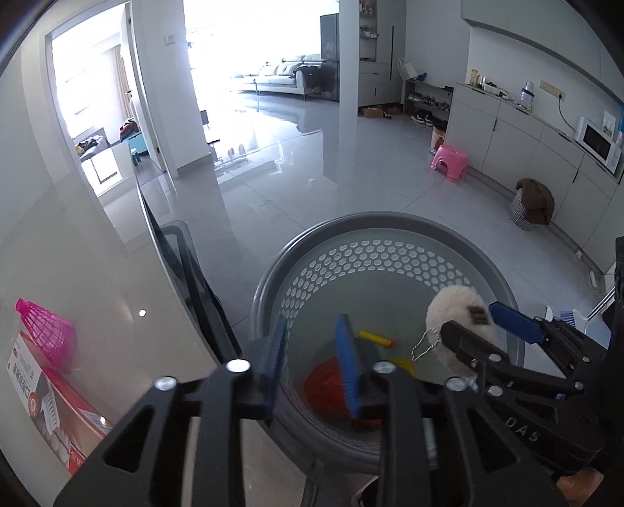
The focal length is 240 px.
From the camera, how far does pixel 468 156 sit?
1.746 meters

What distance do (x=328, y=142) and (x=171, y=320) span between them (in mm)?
2428

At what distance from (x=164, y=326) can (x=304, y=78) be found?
448.4 centimetres

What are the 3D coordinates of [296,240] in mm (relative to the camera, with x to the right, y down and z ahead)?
(-15, -13, 243)

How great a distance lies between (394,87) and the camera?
3025mm

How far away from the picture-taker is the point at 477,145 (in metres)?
1.606

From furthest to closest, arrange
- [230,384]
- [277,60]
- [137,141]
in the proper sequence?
1. [277,60]
2. [137,141]
3. [230,384]

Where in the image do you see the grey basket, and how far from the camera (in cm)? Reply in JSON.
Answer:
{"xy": [389, 221], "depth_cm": 26.6}

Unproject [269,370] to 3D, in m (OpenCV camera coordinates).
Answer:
(-0.015, 0.041, 0.076)

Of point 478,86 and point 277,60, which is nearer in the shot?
point 478,86

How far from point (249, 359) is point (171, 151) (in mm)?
2349

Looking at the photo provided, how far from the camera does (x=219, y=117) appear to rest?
3.352 m

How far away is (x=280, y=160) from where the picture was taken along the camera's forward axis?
2.018 metres

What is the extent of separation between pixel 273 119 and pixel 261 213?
7.225 ft

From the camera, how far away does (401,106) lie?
10.646ft

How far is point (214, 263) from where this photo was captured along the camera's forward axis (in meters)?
1.220

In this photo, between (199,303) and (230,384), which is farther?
(199,303)

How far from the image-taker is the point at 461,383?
0.061 metres
